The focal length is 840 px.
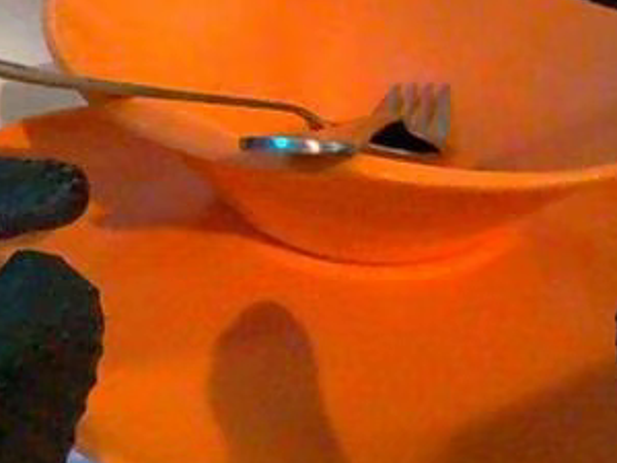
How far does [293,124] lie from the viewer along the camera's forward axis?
0.27 metres

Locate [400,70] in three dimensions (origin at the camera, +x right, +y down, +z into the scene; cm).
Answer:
(3.4, -5.9, 30.3)

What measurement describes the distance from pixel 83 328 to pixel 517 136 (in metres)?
0.20

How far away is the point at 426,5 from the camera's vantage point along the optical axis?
1.008ft

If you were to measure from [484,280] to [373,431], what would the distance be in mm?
70

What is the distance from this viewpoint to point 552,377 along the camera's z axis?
7.79 inches

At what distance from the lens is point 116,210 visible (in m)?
0.25

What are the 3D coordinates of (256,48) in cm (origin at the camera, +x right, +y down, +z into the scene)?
(-1.9, -6.6, 29.9)

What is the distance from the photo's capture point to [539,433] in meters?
0.18

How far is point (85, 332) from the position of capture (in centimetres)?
9.5

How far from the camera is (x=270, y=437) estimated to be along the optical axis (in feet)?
0.58

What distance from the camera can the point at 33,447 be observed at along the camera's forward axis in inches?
3.13

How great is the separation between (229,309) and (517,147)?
11.4 centimetres

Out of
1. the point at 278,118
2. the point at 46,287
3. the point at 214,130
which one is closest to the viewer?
the point at 46,287

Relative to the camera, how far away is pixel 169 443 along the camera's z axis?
17.1 centimetres

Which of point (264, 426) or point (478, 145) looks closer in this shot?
point (264, 426)

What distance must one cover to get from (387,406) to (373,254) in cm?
5.2

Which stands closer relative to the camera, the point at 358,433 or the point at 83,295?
the point at 83,295

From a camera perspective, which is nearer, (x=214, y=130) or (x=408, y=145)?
(x=214, y=130)

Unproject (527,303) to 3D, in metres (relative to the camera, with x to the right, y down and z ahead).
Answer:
(0.060, 0.020, 0.224)

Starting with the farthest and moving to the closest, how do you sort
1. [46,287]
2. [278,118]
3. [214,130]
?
[278,118] → [214,130] → [46,287]

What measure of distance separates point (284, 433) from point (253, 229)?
79mm
